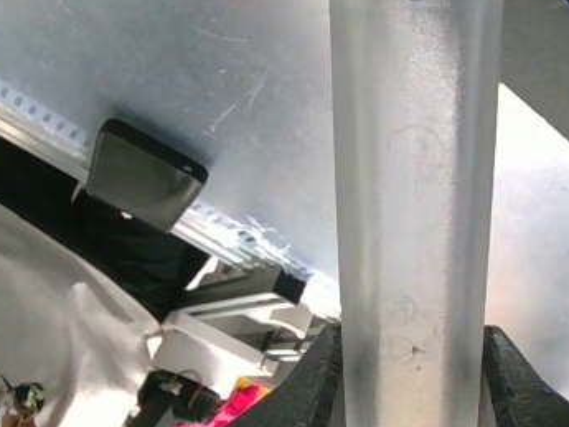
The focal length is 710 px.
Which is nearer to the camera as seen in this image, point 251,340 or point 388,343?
point 388,343

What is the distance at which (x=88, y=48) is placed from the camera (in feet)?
1.514

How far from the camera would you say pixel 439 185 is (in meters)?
0.102

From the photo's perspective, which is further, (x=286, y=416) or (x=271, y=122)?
(x=271, y=122)

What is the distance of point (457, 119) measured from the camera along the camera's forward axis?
0.098 m

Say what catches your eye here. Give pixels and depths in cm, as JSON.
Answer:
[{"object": "translucent scoop", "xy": [409, 180], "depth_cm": 10.3}]

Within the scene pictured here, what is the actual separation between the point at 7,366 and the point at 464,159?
0.898 m

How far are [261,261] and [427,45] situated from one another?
59.6 centimetres

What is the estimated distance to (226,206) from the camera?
60.1 cm

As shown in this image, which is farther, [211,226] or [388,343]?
[211,226]

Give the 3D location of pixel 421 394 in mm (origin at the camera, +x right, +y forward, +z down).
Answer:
(23, 116, 30)

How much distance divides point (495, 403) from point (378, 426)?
0.027 meters

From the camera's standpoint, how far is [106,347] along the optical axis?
3.127 ft

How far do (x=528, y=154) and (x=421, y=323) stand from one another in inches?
10.74

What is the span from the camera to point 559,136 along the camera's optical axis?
0.334 metres

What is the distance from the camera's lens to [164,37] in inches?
16.27

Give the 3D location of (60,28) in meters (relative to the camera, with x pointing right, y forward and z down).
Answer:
(-0.128, 0.454, -0.108)

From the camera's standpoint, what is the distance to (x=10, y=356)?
908 millimetres
